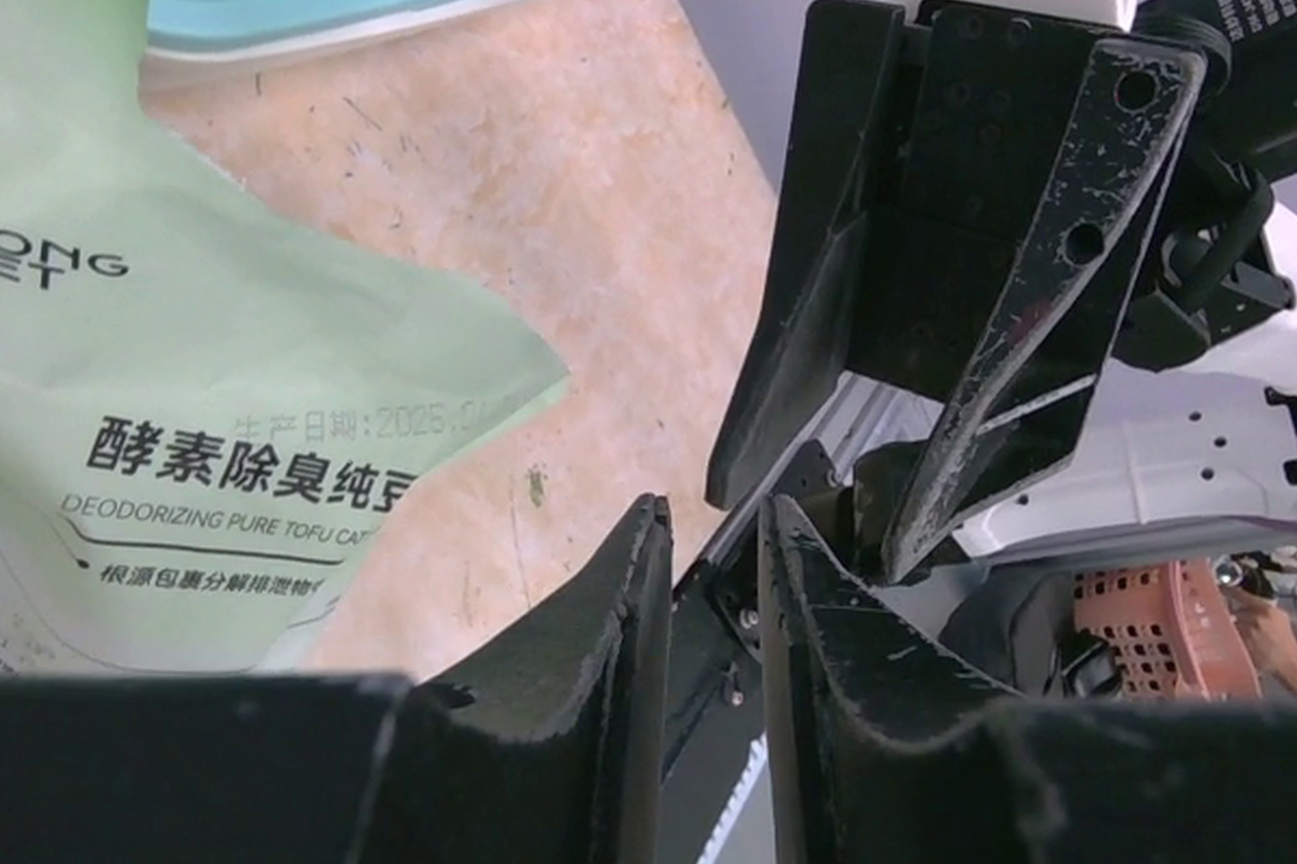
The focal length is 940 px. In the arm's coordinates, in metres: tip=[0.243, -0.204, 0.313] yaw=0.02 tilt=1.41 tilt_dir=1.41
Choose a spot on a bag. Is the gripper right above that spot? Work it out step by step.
Bag: at (128, 395)
Going straight down, the gripper lands at: (295, 639)
Error right in the image ≈ -0.061 m
Error up in the image ≈ 0.032 m
Image right, in the arm's axes = (cos(yaw), sin(yaw)) = (cos(0.02), sin(0.02)) = (1.000, 0.020)
Image up, in the arm's axes = (-sin(yaw), cos(yaw)) = (-0.020, 1.000)
Move = error right × image right + error up × image up = -0.061 × (1.000, 0.020) + 0.032 × (-0.020, 1.000) = (-0.062, 0.031) m
New position = tip + move = (0.243, -0.204) + (-0.062, 0.031) = (0.181, -0.173) m
Length of the move = √((-0.062)² + 0.031²) = 0.069 m
Lined up (within 0.02 m)? 0.069 ≥ 0.02, so no
